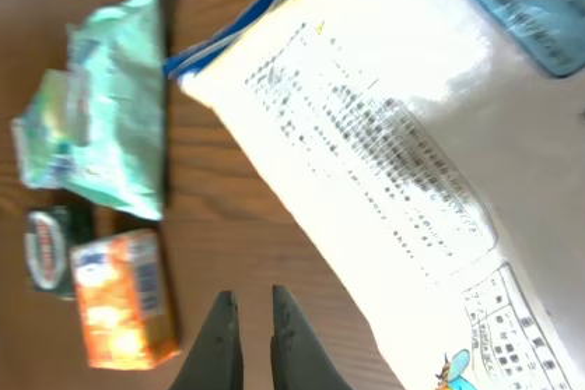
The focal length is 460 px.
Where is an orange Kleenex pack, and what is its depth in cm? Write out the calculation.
Location: (116, 266)
Opposite edges: (111, 238), (136, 369)
Apparent size = √((136 - 111)² + (369 - 238)²) = 133 px
Real size ≈ 7.1 cm
Distance = focal length · real size / apparent size = 460 · 7.1 / 133 = 24.6 cm
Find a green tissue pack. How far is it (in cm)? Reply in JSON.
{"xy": [88, 129], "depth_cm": 24.6}
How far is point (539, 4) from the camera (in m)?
0.103
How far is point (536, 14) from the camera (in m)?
0.103
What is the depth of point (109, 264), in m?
0.250
